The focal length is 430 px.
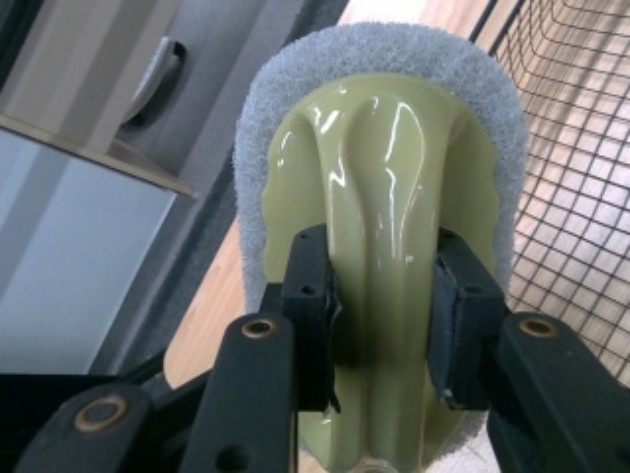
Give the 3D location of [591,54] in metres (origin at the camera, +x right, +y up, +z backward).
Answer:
(0.184, 0.121, -0.275)

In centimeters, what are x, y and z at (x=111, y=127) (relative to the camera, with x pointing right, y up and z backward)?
(-57.5, 30.9, -122.7)

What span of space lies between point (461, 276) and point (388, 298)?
0.050 feet

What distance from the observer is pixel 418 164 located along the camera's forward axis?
0.273 feet

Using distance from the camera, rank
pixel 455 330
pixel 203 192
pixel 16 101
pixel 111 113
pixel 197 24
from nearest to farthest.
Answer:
pixel 455 330
pixel 16 101
pixel 111 113
pixel 203 192
pixel 197 24

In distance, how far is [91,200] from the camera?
4.041 ft

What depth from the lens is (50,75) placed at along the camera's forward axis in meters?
1.067

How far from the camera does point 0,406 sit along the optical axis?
1.001 metres

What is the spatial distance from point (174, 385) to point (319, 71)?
0.410 metres

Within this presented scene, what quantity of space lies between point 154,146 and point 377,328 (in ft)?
5.785

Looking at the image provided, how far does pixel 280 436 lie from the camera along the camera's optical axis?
5.1 centimetres

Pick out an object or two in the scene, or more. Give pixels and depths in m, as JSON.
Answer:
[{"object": "scrubbing brush", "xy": [384, 198], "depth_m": 0.086}]

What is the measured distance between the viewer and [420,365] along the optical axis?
89 millimetres

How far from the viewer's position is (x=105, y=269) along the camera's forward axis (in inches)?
52.91

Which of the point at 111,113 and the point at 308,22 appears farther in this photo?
the point at 308,22

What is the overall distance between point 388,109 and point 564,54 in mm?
272

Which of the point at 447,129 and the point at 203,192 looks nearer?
the point at 447,129

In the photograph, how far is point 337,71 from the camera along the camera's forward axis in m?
0.094
